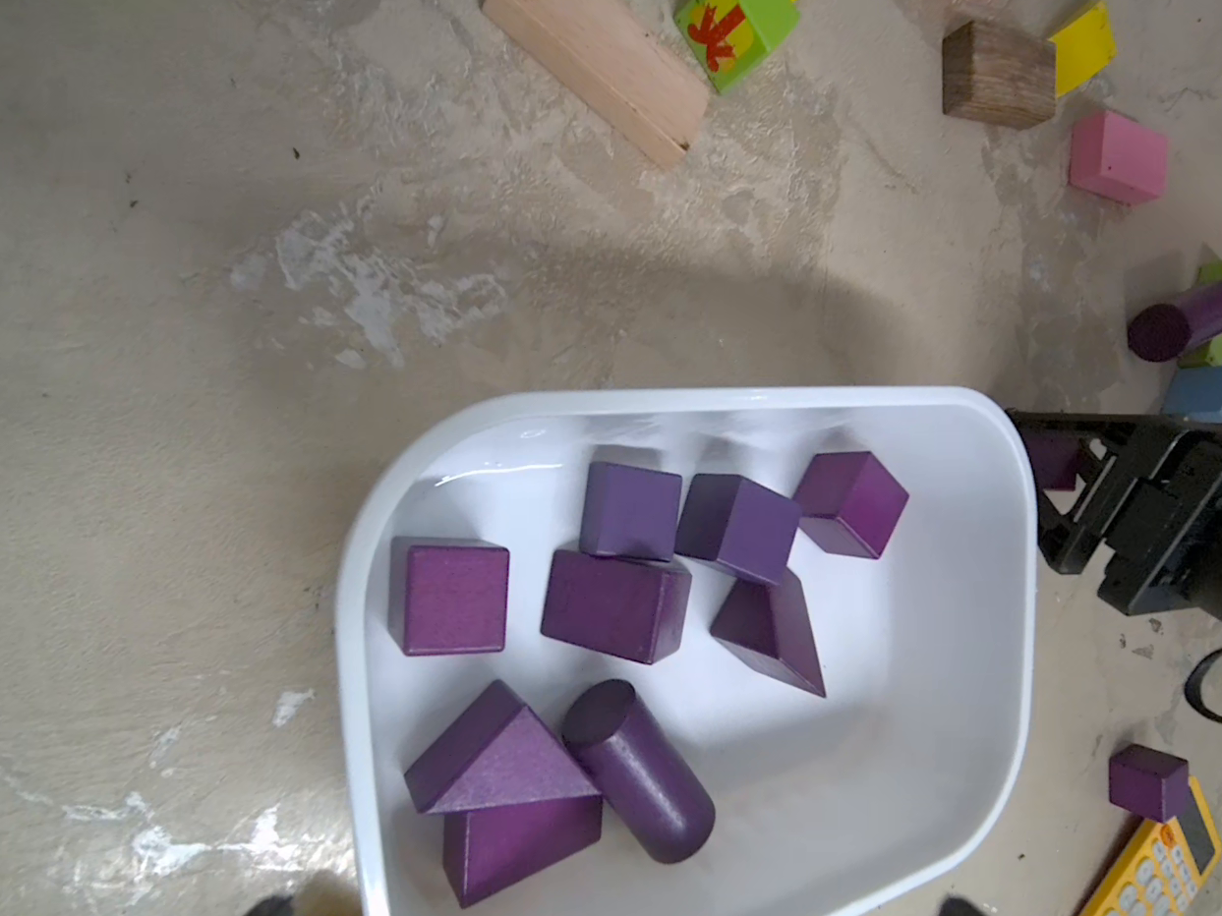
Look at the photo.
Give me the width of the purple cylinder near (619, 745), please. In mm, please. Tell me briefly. In reality, the purple cylinder near (619, 745) is 27 mm wide.
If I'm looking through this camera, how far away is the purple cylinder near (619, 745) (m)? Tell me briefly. The purple cylinder near (619, 745) has a depth from the camera of 0.213 m.
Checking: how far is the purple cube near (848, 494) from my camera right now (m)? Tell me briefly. The purple cube near (848, 494) sits 0.247 m from the camera.
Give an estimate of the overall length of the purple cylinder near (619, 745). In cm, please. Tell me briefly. Measured end to end, the purple cylinder near (619, 745) is approximately 6.4 cm.
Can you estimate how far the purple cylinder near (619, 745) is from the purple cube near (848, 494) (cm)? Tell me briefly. From the purple cube near (848, 494) to the purple cylinder near (619, 745) it is 12.2 cm.
